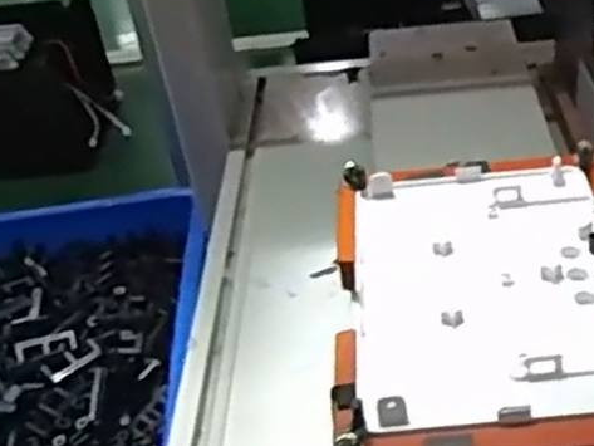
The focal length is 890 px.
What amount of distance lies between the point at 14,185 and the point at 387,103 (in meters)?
0.587

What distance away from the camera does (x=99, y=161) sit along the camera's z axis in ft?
3.678

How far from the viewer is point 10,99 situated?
108.7 cm

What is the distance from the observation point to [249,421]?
1.545ft

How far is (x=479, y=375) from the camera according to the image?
1.244 feet

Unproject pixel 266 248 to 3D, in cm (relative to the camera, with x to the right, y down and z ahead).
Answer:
(-1.8, 1.7, 59.3)

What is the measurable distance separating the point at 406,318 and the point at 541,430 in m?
0.091

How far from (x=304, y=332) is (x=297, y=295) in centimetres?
3.3

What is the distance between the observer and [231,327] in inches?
20.94

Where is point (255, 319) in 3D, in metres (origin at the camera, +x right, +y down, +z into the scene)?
(-0.023, 0.058, 0.535)

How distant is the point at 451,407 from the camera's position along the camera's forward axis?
36.5 cm

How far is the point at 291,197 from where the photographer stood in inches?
24.88

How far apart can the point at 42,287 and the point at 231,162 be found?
190 mm

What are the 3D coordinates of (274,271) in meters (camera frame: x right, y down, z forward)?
(-0.013, 0.032, 0.572)

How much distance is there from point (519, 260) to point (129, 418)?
1.070ft

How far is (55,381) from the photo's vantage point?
2.115ft

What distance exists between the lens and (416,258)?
1.479 ft
